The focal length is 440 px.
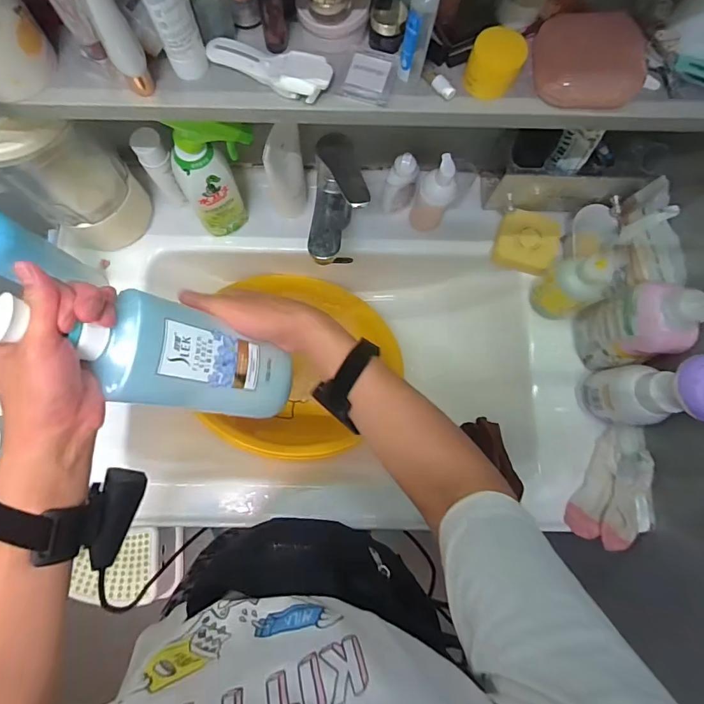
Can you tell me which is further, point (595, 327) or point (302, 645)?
point (595, 327)

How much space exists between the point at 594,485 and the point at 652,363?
175 millimetres

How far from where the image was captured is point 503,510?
339 mm

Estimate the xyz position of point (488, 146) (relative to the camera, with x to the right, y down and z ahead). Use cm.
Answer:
(18.8, -28.7, 59.3)

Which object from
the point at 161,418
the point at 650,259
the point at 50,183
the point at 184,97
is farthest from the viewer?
the point at 161,418

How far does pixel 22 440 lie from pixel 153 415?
38.9cm

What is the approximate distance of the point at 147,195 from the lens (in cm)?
60.2

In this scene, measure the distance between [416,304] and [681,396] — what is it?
13.74 inches

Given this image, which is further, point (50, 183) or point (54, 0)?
point (50, 183)

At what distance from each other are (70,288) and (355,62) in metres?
0.277

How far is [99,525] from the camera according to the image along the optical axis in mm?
347

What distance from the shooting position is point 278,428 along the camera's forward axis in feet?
2.148

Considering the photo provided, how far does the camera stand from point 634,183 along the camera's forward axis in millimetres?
568

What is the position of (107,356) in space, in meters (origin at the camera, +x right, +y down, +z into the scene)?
(-0.182, 0.002, 0.322)

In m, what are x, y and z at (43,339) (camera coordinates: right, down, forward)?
(-0.201, -0.009, 0.279)

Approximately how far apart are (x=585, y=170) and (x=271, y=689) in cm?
62.1

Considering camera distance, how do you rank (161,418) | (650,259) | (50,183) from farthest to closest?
(161,418) > (650,259) > (50,183)

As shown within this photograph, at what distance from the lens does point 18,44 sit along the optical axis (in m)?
0.284

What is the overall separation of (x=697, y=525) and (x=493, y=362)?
29.1 cm

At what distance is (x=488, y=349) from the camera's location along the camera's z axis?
26.51 inches

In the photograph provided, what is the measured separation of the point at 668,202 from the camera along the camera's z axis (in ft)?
1.747

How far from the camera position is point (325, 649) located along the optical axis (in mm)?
288
